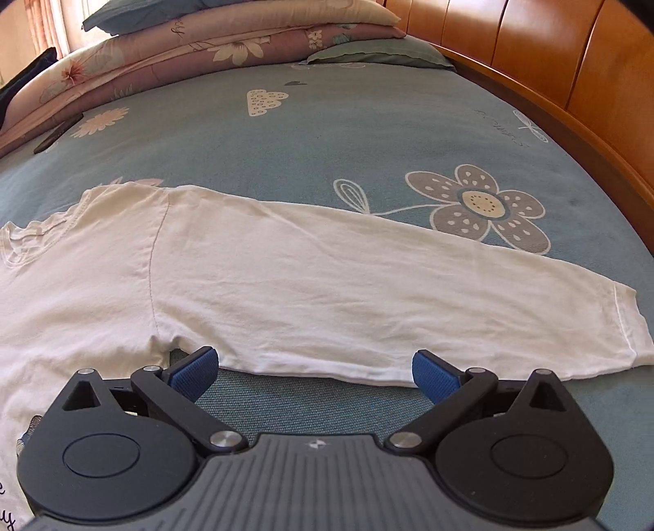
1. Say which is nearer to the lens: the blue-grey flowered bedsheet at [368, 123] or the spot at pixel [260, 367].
The spot at pixel [260, 367]
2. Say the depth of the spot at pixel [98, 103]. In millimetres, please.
576 millimetres
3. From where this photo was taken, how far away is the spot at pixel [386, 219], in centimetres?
25.4 centimetres
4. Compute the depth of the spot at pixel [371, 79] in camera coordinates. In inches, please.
20.4 inches
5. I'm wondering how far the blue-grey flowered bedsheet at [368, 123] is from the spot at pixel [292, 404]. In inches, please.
14.4 inches
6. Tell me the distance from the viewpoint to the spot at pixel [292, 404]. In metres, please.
0.160 metres
